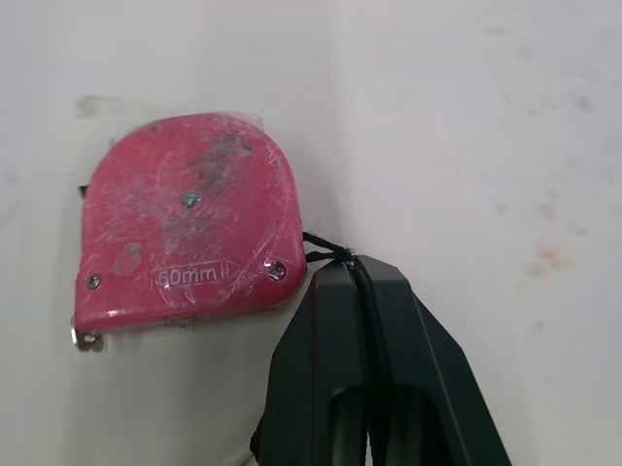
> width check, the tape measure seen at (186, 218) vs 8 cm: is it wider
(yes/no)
no
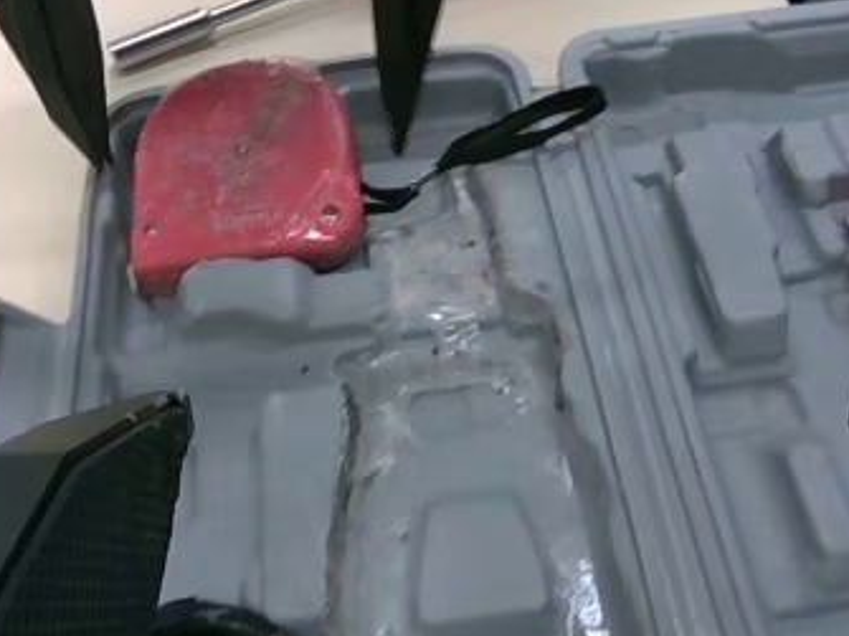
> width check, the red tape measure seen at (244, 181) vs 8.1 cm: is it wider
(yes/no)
no
